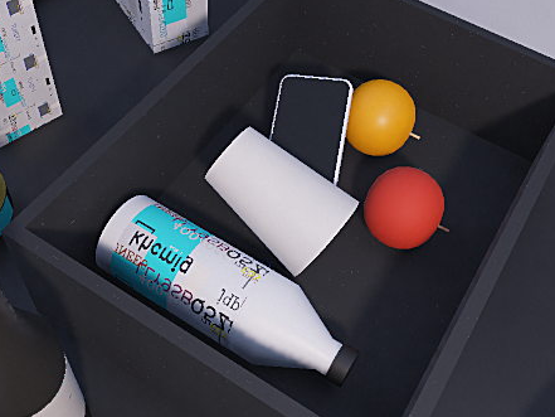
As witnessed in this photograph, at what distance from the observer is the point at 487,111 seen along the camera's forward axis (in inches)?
26.80

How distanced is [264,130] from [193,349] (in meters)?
0.31

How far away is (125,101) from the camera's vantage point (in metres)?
0.71

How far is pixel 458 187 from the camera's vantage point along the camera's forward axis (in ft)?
2.20

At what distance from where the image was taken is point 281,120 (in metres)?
0.64

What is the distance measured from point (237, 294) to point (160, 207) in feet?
0.34

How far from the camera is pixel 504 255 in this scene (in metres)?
0.49

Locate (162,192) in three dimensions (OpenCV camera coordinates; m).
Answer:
(-0.106, -0.015, 0.645)

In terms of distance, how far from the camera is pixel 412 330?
1.910 feet

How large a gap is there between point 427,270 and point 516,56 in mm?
208

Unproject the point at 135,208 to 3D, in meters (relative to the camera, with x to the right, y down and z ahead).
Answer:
(-0.112, 0.000, 0.552)

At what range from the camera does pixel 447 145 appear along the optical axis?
701mm

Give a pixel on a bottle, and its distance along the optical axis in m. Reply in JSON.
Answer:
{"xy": [9, 368], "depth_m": 0.377}

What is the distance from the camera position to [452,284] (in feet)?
2.00

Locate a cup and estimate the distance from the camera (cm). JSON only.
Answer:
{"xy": [280, 198], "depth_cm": 53.7}
